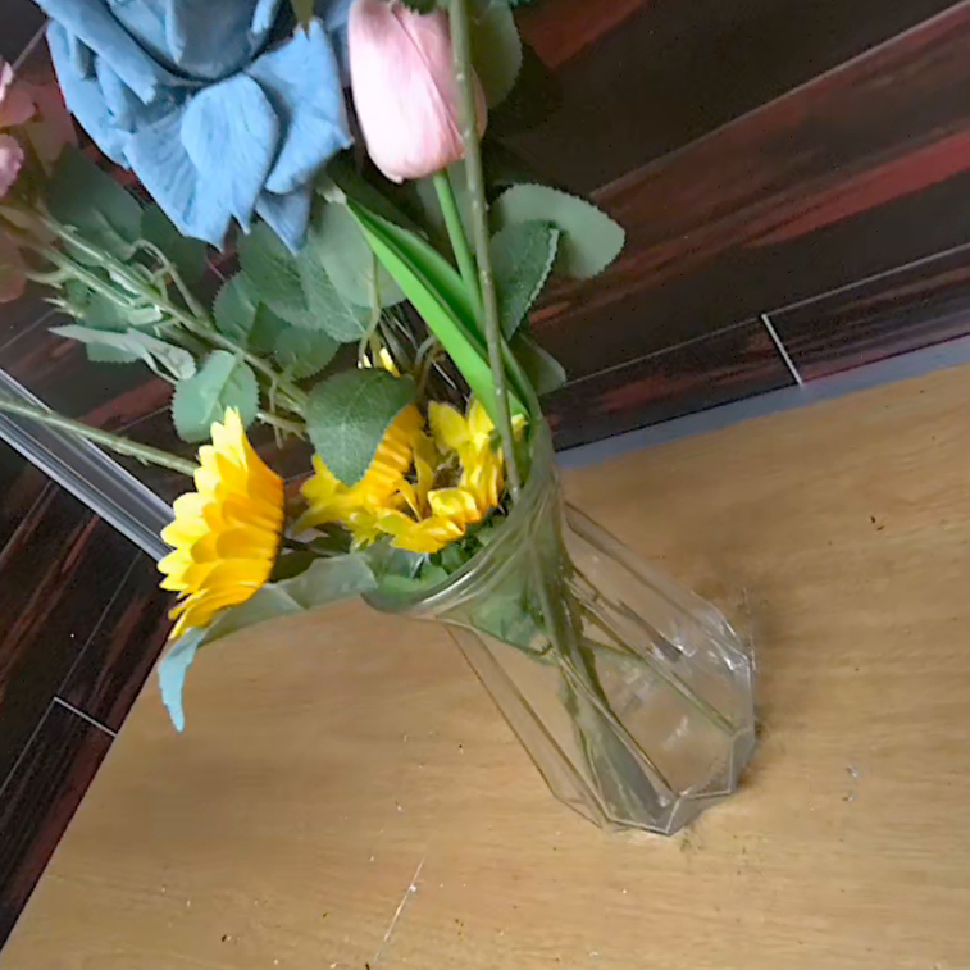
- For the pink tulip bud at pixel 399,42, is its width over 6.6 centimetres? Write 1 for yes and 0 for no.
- 0
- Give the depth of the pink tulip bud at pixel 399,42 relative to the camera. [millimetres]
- The camera is 233 millimetres from the pink tulip bud at pixel 399,42.
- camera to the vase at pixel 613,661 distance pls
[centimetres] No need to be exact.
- Its depth is about 36 centimetres.
